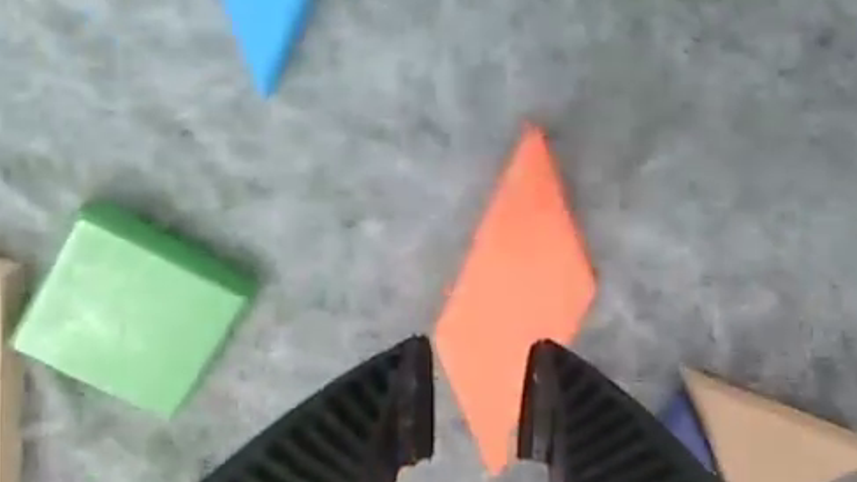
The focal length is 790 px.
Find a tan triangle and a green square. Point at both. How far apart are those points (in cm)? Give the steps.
Tan triangle: pixel (778, 451), depth ≈ 17.5 cm
Green square: pixel (136, 308), depth ≈ 16.3 cm
Gap in the image plane ≈ 14.0 cm
Depth gap = 17.5 − 16.3 = 1.2 cm
Straight-line distance = √(gap in the image plane² + depth gap²) = √(14.0² + 1.2²) = 14.1 cm
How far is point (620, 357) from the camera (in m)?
0.18
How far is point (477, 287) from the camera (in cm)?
17.0
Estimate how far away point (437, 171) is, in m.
0.16
